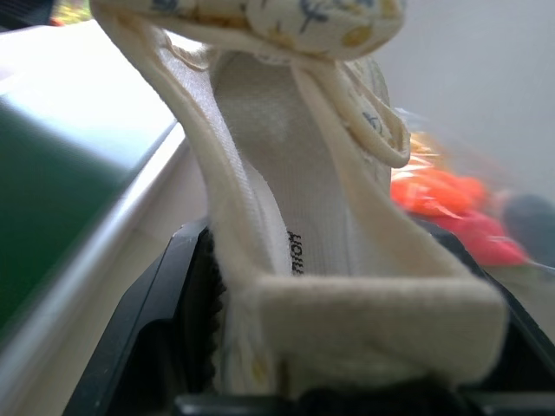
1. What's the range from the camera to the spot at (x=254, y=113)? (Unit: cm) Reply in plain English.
The distance between the camera and the spot at (x=254, y=113) comes out to 10.2 centimeters.
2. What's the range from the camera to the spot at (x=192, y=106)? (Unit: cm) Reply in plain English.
The distance between the camera and the spot at (x=192, y=106) comes out to 6.5 centimeters.
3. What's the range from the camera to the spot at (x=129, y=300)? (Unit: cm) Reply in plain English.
The distance between the camera and the spot at (x=129, y=300) comes out to 6.4 centimeters.
